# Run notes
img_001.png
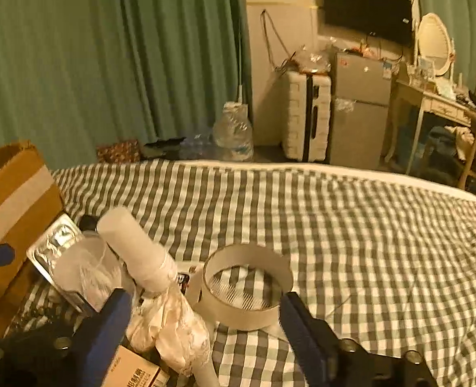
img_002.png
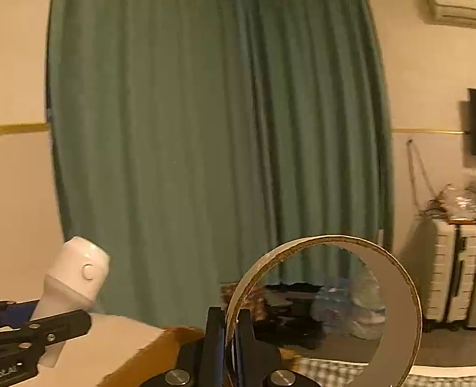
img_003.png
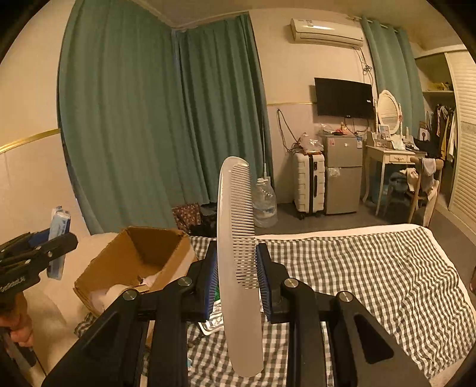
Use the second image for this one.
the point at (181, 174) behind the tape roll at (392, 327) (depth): 119.1 centimeters
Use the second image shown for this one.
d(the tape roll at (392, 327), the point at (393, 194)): 191.3 centimeters
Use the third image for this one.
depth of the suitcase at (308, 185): 160.5 centimeters
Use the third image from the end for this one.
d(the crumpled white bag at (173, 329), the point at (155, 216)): 20.0 centimeters
